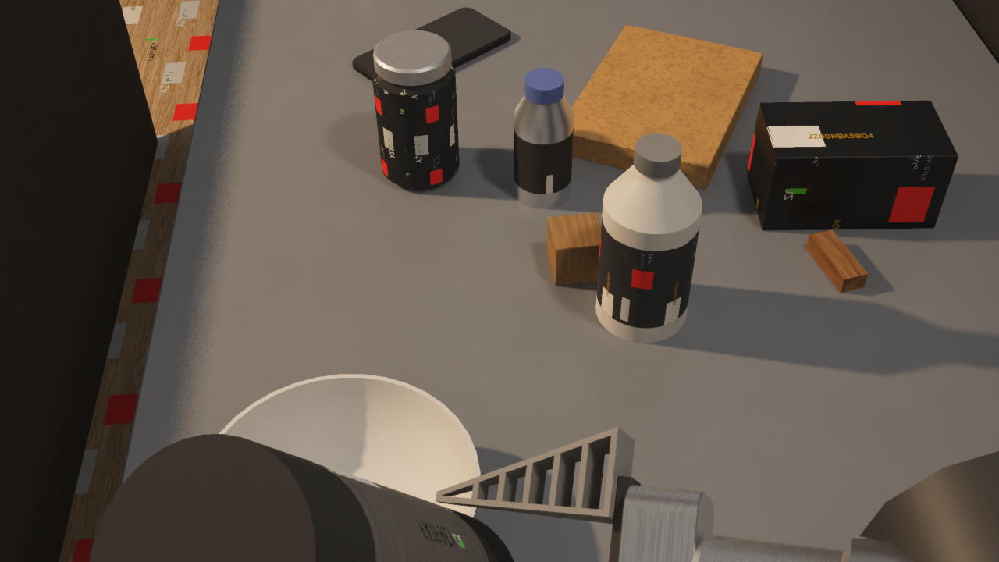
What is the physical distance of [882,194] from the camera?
2.800ft

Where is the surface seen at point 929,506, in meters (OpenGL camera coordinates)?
(0.147, -0.077, -0.383)

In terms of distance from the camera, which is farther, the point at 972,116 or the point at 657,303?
the point at 972,116

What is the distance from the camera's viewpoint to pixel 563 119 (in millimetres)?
851

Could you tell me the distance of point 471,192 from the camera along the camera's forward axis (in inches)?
36.08

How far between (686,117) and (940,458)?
1.192ft

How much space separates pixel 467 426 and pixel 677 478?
0.14 meters

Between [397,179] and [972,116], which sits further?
[972,116]

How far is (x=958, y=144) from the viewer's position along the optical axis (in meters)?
0.96

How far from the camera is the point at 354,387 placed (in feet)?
2.33

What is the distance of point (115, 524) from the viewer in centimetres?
33.7

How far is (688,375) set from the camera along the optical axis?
771 mm

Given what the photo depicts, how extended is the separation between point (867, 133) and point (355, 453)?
1.486 feet

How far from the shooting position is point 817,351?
78.5 centimetres

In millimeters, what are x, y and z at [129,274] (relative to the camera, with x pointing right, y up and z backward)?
(-571, 10, -1728)

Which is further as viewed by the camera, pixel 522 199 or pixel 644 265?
pixel 522 199

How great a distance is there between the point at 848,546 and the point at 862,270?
234mm

